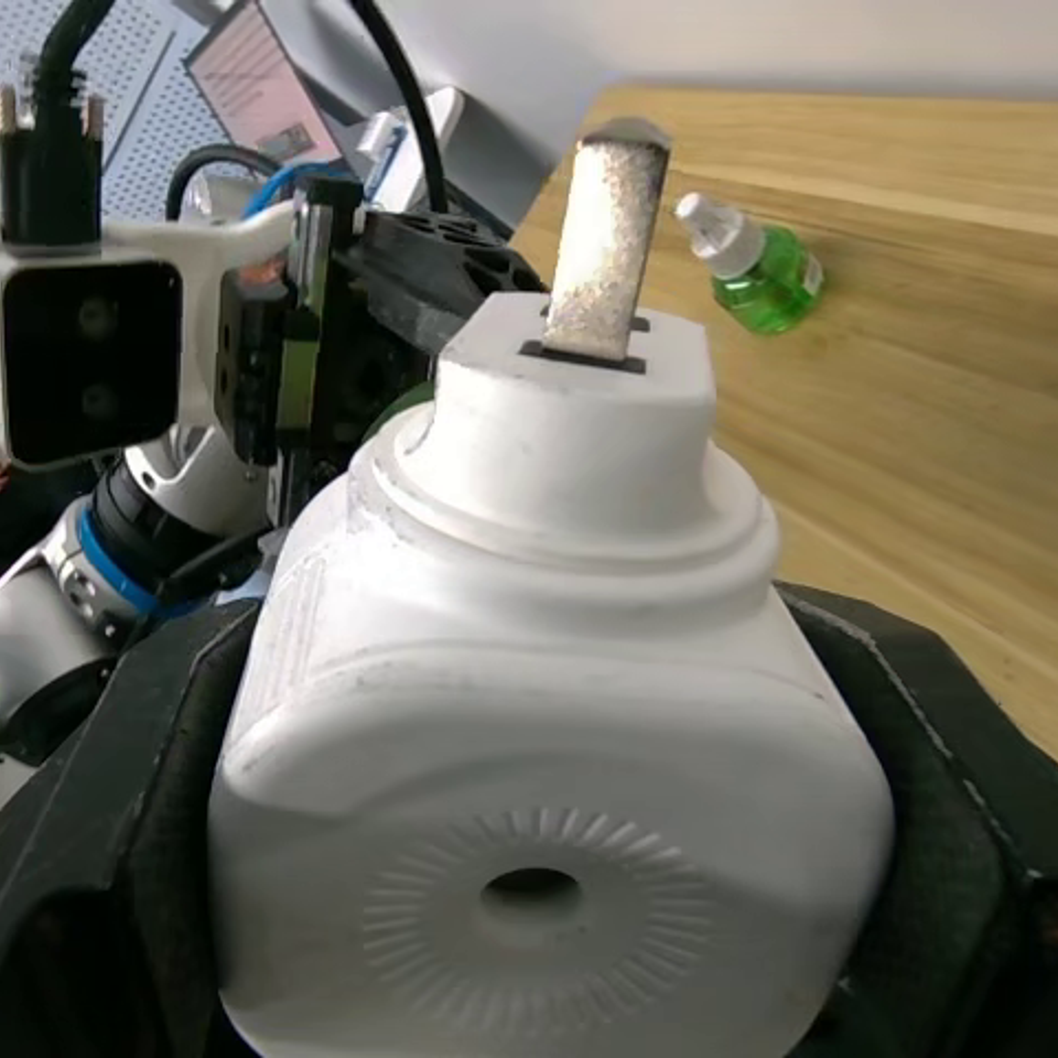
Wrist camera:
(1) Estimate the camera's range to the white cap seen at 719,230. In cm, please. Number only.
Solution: 38.2
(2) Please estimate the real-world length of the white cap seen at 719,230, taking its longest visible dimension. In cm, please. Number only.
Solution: 4.4
